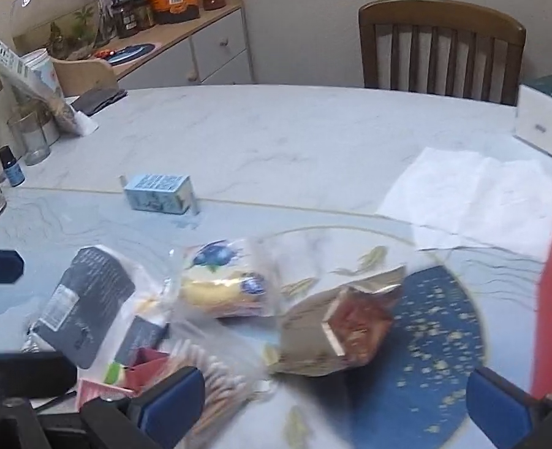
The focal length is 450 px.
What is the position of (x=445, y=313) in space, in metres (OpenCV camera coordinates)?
(0.126, 0.066, 0.322)

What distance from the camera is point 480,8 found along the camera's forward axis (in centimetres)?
97.3

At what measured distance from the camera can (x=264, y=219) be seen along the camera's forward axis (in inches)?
17.51

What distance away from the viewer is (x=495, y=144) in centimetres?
50.1

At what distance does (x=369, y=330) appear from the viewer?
274 mm

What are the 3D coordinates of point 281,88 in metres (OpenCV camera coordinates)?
(0.005, -0.214, 0.701)

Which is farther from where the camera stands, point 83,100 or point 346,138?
point 83,100

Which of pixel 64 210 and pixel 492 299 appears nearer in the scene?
pixel 492 299

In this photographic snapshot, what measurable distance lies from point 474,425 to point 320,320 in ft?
0.394

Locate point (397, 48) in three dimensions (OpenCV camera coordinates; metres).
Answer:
(0.323, -0.498, 1.179)

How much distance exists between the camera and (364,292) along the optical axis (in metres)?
0.275

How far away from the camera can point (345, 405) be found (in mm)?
277

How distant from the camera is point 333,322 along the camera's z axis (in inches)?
10.34

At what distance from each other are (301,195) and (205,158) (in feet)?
0.516

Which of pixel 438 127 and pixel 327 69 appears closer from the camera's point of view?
pixel 438 127

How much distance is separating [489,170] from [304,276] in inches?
9.36

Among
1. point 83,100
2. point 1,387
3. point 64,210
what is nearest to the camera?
point 1,387

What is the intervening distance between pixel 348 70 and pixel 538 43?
1.826 feet

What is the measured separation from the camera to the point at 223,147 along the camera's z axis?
574mm

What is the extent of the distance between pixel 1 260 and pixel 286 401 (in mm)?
197

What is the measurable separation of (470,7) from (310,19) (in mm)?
456

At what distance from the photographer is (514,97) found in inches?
40.54

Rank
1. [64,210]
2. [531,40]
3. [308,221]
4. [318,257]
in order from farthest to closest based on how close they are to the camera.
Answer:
[531,40], [64,210], [308,221], [318,257]
